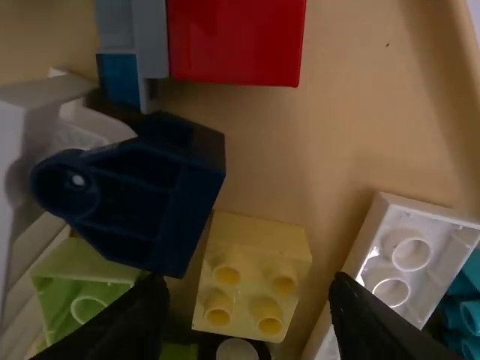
Give the lateral move that would center the gripper on the pale yellow block at [251, 278]. Answer in cm. right: 0.1 centimetres
Please say distance from gripper finger tip until the white block at [397, 262]. Answer in cm. roughly 5.2 centimetres
In the picture from the camera on the wrist, what's the up/down difference between the pale yellow block at [251, 278] and the gripper's direction line in cm? up: 0.6 centimetres
Is it the light green block at [83, 288] or the red block at [236, 38] that's closer to the gripper fingers? the light green block
